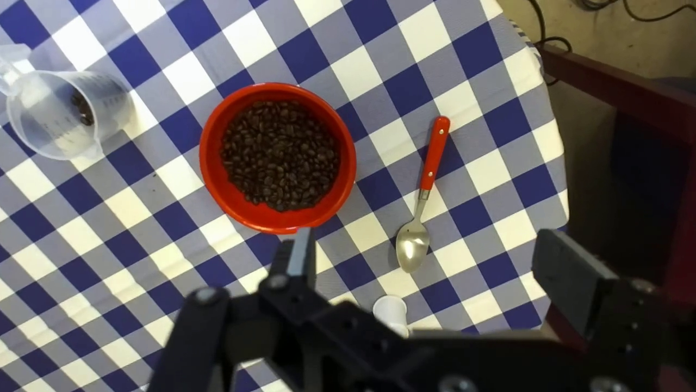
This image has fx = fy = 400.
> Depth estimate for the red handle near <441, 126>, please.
about 17.6 inches
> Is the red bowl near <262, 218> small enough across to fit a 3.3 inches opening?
no
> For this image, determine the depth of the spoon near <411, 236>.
about 19.3 inches
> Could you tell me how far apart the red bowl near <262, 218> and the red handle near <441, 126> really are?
about 9.0 inches
